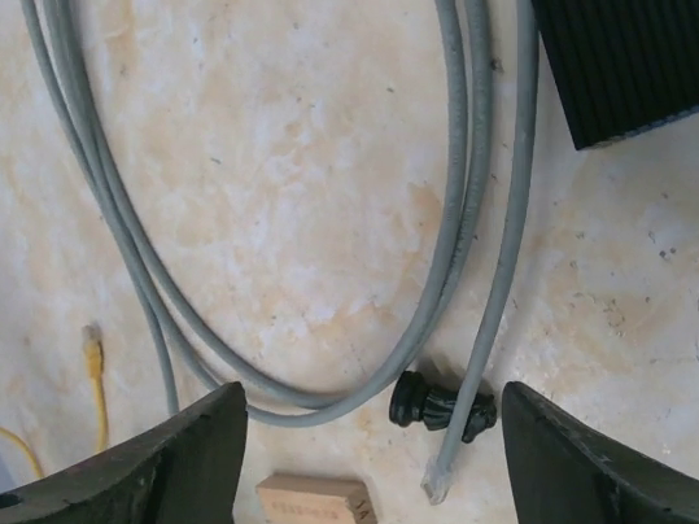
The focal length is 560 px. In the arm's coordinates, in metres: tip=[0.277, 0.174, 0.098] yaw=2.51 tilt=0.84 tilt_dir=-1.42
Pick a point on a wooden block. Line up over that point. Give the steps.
Wooden block: pixel (318, 505)
Going straight down, the gripper lands at: (513, 316)
Error right in the picture ~ -0.094 m
Error up in the picture ~ -0.120 m
Picture right, in the arm's axes = (cos(yaw), sin(yaw)) = (cos(2.51), sin(2.51)) = (-0.807, 0.590)
Picture up, in the arm's axes = (-sin(yaw), cos(yaw)) = (-0.590, -0.807)
Move = error right * picture right + error up * picture up = -0.094 * (-0.807, 0.590) + (-0.120) * (-0.590, -0.807) = (0.147, 0.041) m
Target = tip + move = (0.277, 0.174) + (0.147, 0.041) = (0.424, 0.215) m
Length of the move = sqrt(0.147**2 + 0.041**2) = 0.153 m
Lined up already (within 0.02 m)? 0.153 >= 0.02, so no
